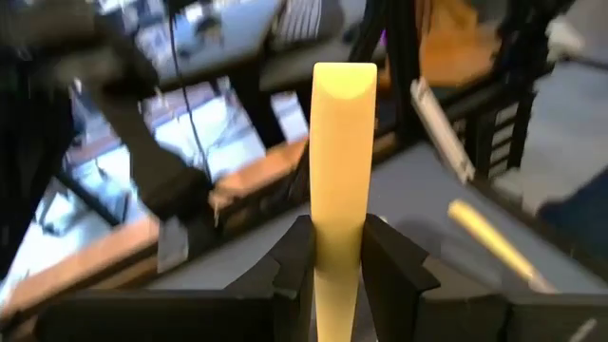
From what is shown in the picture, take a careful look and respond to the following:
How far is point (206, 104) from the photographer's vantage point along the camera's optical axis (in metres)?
2.977

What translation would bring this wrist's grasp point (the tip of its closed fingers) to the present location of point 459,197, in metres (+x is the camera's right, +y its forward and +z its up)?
(0.193, 0.297, -0.012)

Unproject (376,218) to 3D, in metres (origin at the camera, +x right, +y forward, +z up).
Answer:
(0.023, 0.103, -0.015)

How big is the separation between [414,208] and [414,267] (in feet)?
1.213

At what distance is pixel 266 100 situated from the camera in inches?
30.24

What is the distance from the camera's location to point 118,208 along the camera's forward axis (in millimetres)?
2103

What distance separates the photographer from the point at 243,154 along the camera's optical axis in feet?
6.951

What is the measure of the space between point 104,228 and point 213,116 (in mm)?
1215

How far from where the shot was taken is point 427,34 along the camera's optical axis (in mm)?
1145

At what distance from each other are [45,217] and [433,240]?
123.02 inches

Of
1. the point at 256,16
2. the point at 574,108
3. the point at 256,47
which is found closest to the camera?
the point at 256,47

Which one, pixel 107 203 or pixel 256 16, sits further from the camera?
pixel 107 203

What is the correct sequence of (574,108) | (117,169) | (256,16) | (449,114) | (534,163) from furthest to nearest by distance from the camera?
(117,169) → (574,108) → (534,163) → (256,16) → (449,114)

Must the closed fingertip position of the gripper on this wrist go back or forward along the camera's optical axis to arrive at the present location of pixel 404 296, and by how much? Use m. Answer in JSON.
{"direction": "back", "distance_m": 0.039}

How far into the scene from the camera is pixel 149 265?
1.548 feet

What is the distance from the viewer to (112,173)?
8.002 feet

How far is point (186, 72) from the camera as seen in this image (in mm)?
699

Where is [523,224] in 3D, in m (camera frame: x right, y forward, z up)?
(0.251, 0.352, -0.059)

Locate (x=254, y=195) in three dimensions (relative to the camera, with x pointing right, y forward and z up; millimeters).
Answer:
(-87, 509, -35)

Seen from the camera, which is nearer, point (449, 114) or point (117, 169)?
point (449, 114)

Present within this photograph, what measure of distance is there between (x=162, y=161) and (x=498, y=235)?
411 millimetres

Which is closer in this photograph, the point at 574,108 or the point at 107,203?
the point at 574,108

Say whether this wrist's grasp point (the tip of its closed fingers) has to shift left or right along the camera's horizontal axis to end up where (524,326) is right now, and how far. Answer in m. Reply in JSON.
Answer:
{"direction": "right", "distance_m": 0.016}

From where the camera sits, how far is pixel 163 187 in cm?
37.9

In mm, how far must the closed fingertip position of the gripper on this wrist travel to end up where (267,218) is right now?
384

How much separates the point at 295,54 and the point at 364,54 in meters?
0.451

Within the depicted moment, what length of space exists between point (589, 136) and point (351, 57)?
64.56 inches
